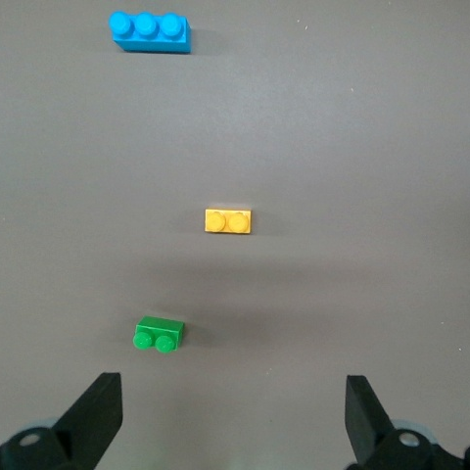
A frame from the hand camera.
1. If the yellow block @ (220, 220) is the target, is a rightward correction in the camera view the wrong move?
Yes
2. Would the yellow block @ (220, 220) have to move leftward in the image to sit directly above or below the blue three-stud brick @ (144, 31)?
Yes
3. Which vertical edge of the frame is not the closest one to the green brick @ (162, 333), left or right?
Right
